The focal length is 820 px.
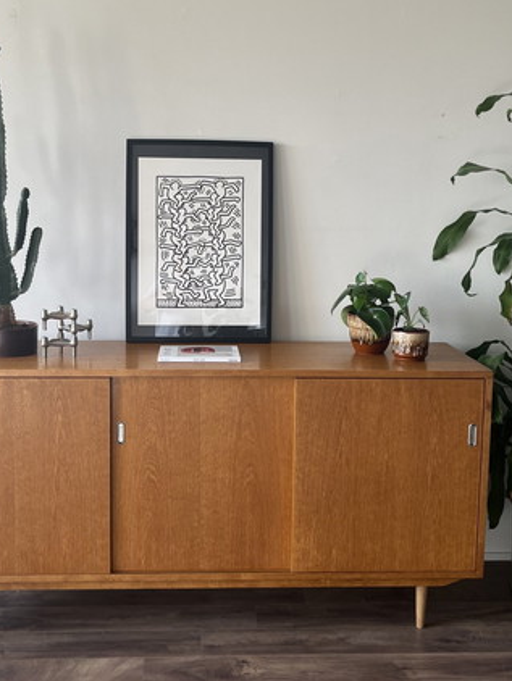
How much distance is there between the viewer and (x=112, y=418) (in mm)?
2380

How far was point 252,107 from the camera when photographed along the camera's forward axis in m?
2.76

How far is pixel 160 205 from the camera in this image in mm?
2748

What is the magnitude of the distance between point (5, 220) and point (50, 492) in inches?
32.7

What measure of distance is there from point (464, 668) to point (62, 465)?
1.28 metres

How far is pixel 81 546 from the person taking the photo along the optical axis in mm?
2421

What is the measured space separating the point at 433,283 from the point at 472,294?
0.46 feet

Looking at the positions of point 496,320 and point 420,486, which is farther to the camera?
point 496,320

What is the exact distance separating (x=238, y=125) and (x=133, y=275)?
0.63 m

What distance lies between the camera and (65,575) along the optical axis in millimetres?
2436

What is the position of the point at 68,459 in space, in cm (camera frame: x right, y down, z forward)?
(-54, 34, 238)

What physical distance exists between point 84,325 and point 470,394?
1.20 m

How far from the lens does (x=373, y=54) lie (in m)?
2.75

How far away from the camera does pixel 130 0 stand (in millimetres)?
2676

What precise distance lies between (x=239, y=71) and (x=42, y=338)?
3.65 ft

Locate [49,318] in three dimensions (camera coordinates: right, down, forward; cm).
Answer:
(-64, -7, 253)

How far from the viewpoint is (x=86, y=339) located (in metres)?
2.81

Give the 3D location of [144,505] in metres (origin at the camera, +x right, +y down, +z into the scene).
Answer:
(-0.33, 0.48, 2.43)

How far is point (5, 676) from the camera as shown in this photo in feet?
7.47
